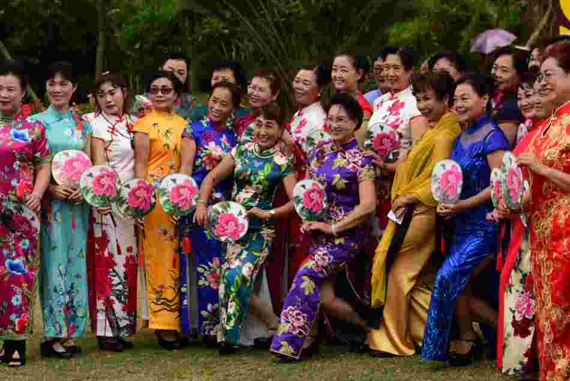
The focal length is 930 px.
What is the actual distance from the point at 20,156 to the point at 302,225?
6.00 feet

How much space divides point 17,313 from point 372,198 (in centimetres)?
234

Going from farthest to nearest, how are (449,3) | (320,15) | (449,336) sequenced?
(449,3) > (320,15) > (449,336)

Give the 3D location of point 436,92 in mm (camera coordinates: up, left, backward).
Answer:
(600, -927, -5685)

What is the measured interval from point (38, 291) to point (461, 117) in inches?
133

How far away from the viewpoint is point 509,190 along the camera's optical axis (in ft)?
14.7

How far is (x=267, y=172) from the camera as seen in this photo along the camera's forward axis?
19.8 feet

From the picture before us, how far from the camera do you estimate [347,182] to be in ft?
19.2

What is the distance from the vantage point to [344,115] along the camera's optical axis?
19.2ft

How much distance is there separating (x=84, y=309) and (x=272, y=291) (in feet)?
4.15

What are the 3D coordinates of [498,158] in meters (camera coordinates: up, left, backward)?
(0.18, -1.22, -5.31)

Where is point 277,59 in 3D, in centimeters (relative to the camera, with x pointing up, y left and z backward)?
(163, 9, -1162)

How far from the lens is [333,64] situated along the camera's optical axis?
21.4ft

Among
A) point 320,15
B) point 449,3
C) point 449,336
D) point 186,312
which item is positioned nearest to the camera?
point 449,336

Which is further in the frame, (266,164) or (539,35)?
(539,35)

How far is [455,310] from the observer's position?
5.60 meters

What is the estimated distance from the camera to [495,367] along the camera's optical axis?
5461mm

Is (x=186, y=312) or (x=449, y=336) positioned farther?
(x=186, y=312)

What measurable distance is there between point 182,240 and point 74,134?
101 cm

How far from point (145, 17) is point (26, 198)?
16.4m

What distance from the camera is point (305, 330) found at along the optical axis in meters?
5.70

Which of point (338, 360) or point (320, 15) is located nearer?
point (338, 360)

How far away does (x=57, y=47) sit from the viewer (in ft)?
66.9
